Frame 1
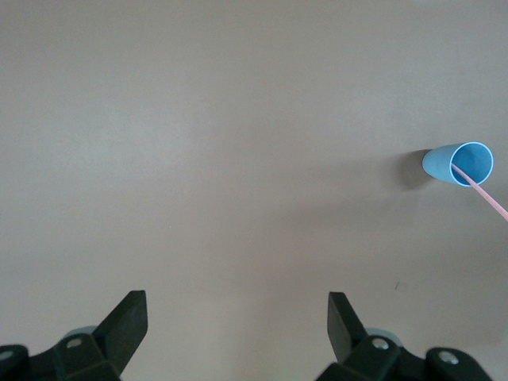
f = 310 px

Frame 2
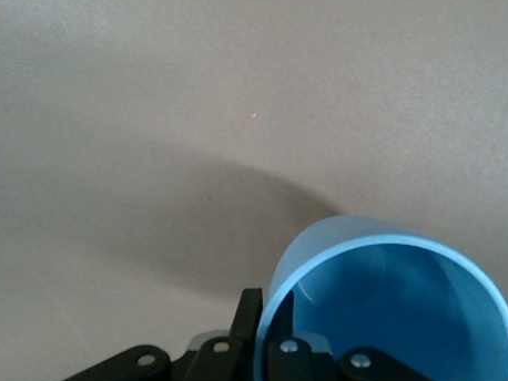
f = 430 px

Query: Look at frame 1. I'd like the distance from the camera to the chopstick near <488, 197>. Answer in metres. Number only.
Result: 0.450
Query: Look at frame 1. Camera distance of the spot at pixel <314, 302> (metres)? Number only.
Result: 0.655
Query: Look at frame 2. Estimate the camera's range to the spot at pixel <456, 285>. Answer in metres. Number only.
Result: 0.153
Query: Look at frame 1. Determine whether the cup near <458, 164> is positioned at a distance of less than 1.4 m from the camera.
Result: Yep
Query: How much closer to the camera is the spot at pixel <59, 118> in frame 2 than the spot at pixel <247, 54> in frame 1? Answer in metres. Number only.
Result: 0.357
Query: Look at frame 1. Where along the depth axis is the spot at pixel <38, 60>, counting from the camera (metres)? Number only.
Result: 0.565
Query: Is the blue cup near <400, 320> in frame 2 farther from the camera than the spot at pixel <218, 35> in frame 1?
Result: Nope
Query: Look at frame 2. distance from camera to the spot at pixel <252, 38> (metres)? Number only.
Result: 0.211
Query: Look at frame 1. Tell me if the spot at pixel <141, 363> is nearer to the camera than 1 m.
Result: Yep
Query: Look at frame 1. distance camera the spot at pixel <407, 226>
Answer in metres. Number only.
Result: 0.641
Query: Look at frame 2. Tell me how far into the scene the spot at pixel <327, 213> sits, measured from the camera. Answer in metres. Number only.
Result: 0.226
